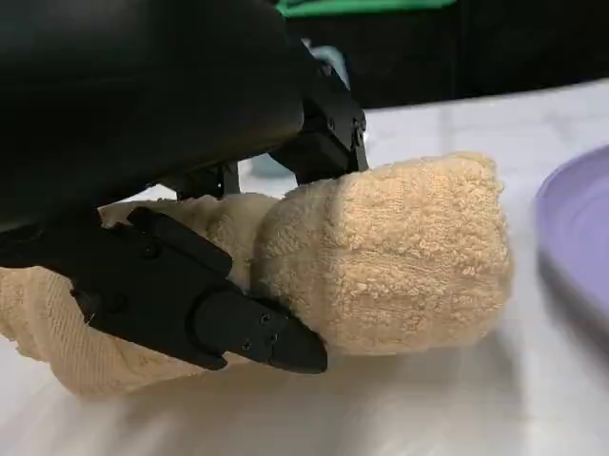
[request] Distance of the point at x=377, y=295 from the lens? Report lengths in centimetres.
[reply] 10.0 centimetres, roughly.
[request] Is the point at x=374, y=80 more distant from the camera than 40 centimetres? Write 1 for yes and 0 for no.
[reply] 1
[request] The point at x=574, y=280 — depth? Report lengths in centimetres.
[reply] Roughly 14.3 centimetres from the viewpoint.
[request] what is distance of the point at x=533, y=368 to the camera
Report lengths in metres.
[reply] Maybe 0.134 metres.
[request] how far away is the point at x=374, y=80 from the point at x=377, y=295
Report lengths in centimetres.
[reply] 81.8 centimetres or so.
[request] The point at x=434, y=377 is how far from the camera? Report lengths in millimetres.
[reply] Roughly 140 millimetres from the viewpoint.
